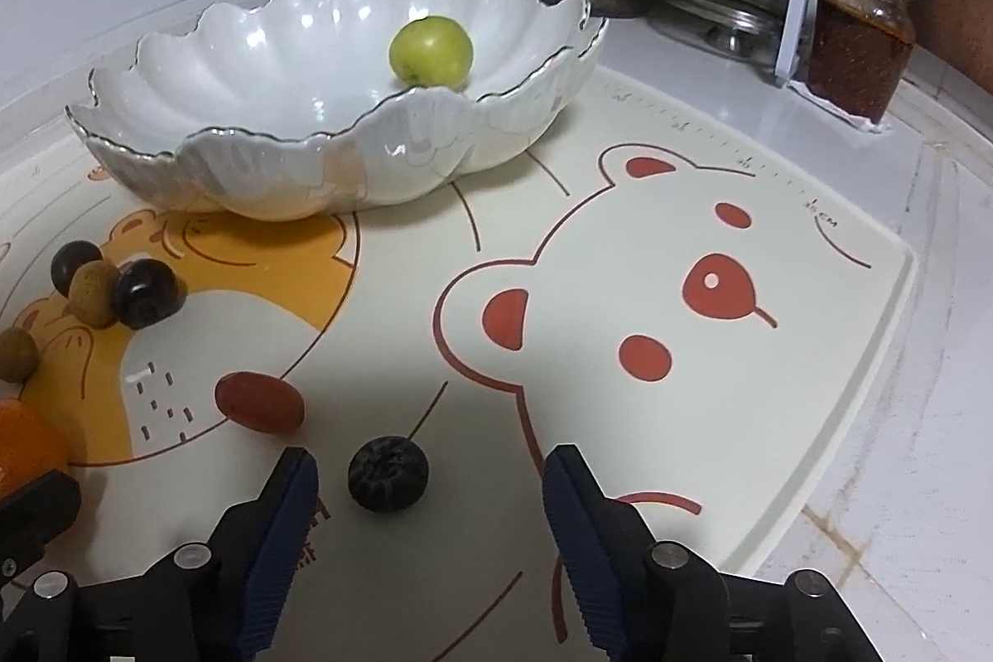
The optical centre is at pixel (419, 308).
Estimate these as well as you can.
Estimate the camera-relative 3D coordinates of the puckered crown. Units: centimetres. Axes: x right, y down, z forward. (-1.0, 3.8, 12.7)
